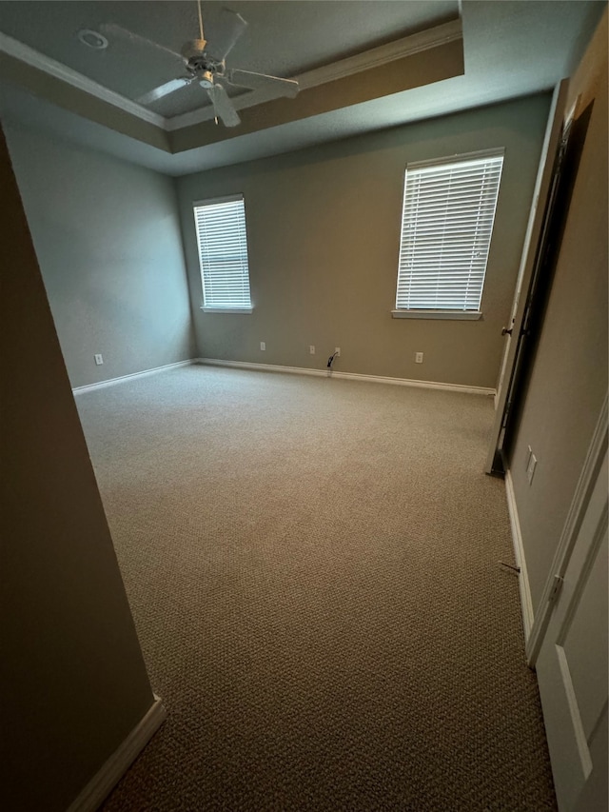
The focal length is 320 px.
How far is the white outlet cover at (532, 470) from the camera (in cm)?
150.0
